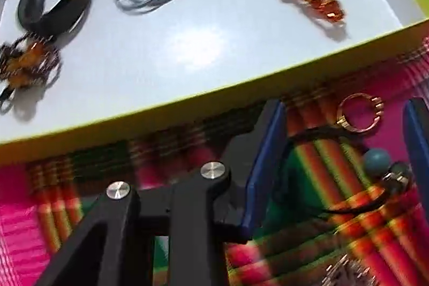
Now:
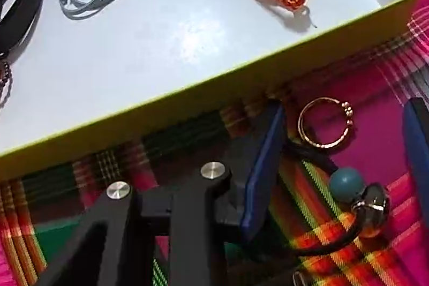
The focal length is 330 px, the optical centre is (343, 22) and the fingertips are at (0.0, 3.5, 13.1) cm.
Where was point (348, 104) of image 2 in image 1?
[378, 99]
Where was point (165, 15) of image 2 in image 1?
[219, 18]
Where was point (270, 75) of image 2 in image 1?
[313, 76]
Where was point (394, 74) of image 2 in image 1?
[413, 79]
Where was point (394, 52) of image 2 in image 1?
[412, 62]
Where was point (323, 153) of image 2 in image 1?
[357, 136]
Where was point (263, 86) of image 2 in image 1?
[306, 84]
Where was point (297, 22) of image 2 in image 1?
[336, 33]
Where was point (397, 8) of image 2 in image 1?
[418, 28]
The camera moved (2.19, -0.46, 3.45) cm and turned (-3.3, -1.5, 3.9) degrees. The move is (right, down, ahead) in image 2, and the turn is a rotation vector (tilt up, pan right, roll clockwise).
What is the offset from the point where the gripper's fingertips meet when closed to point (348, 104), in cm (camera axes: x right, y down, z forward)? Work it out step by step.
Match in image 1: (378, 99)
Lens distortion: small
Corrected for the turn = (378, 99) rotated by (3.3, 1.5, -3.9) degrees = (391, 77)
Shift in x = 391 − 348 = 43 px
Pixels from centre = 391 − 343 = 48 px
Depth = (focal length × move right − pixels from centre × move ahead) / shift = (330 × 2.19 − 48 × 3.45) / 43 = (722.7 − 165.6) / 43 = 557.1 / 43 = 13.0 cm
Right of the camera = (x − centre x) × depth / focal length = (348 − 343) × 13.0 / 330 = 0.2 cm
Down from the camera = (y − centre y) × depth / focal length = (104 − 22) × 13.0 / 330 = 3.2 cm
Offset = (right, down, depth) − fingertips = (0.2, 3.2, 13.0) − (0.0, 3.5, 13.1) = (0.2, -0.3, -0.1) cm
Between the fingers? yes
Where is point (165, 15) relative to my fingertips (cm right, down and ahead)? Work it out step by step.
Match in image 1: (219, 18)
Lens distortion: too large to triangulate
Depth ≈ 14.4 cm
Right of the camera ≈ -8.6 cm
Down from the camera ≈ -0.3 cm
Offset = (right, down, depth) − fingertips = (-8.6, -0.3, 14.4) − (0.0, 3.5, 13.1) = (-8.6, -3.8, 1.3) cm
Between the fingers? no
